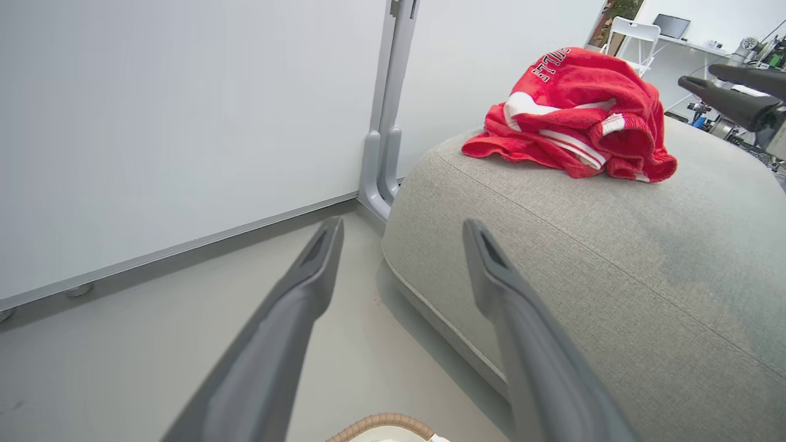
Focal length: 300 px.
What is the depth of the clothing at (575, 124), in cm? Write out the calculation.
Actual size ≈ 16.1 cm
Edge pixels: (566, 172), (591, 50)
Size in the image = √((591 - 566)² + (172 - 50)²) = 125 px
Depth = focal length · actual size / size in the image = 300 · 16.1 / 125 = 38.6 cm
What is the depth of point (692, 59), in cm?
270.2
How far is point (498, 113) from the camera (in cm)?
46.1
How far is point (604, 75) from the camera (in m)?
0.354
